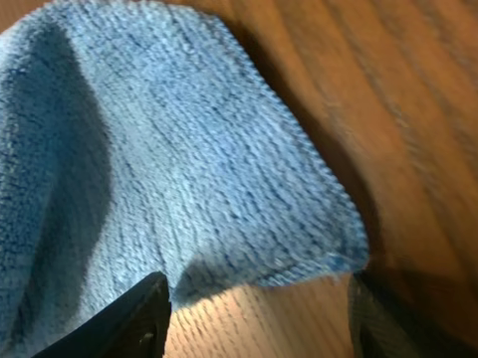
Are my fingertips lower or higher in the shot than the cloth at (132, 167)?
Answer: lower
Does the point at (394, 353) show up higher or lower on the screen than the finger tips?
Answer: lower
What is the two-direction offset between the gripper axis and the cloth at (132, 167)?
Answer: left by 50 millimetres; up by 20 millimetres
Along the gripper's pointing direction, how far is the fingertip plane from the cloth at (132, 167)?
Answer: 49 millimetres
